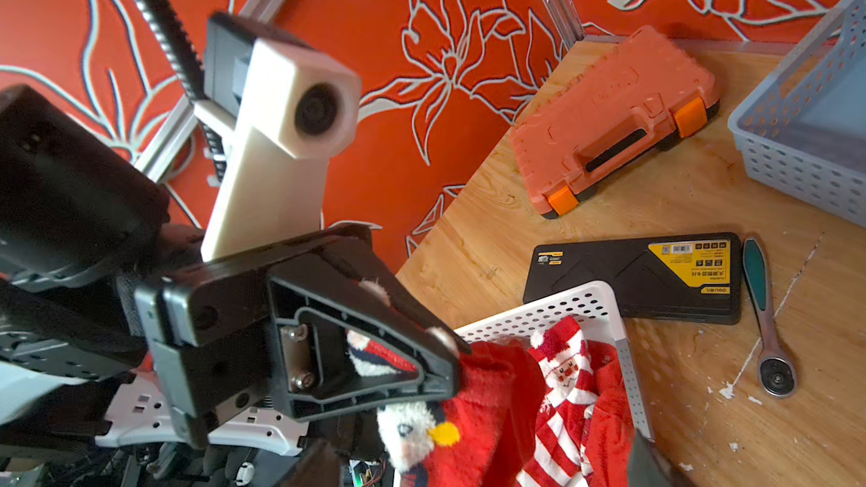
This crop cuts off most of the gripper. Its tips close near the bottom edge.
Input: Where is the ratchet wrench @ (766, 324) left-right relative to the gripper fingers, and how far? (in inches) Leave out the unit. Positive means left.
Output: -10.5
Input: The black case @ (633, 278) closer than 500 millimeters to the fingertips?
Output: Yes.
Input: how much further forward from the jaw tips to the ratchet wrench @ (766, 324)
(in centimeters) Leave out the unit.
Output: 20.9
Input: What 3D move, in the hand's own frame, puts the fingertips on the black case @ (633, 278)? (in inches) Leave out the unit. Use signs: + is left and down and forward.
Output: [-6.9, 4.5, 11.7]
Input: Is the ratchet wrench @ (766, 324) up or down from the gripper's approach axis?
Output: down
